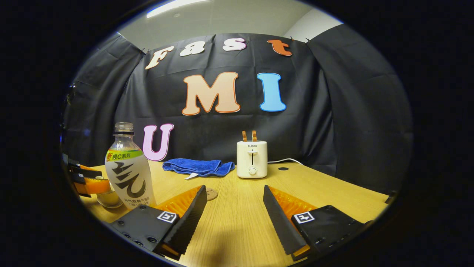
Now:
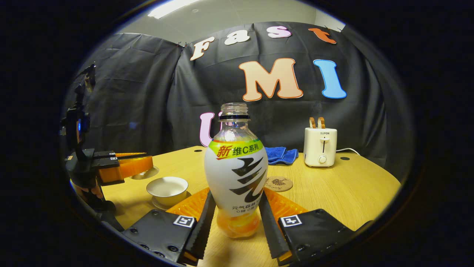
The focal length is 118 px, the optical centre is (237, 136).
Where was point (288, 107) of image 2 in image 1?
[225, 121]
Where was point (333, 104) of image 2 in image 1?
[271, 117]
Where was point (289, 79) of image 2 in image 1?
[228, 94]
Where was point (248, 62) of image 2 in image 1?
[193, 75]
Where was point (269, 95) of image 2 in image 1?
[207, 110]
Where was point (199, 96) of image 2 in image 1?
[145, 107]
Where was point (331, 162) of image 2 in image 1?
[263, 174]
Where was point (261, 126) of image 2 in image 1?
[199, 140]
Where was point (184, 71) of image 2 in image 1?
[137, 79]
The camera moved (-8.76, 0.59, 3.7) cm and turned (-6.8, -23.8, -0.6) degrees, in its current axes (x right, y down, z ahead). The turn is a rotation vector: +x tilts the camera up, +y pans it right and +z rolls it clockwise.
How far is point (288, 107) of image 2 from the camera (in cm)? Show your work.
In image 1: (225, 121)
Lens distortion: too large to triangulate
Depth by eye ≈ 66.6 cm
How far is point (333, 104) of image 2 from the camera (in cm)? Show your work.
In image 1: (271, 117)
Lens distortion: too large to triangulate
Depth by eye ≈ 56.0 cm
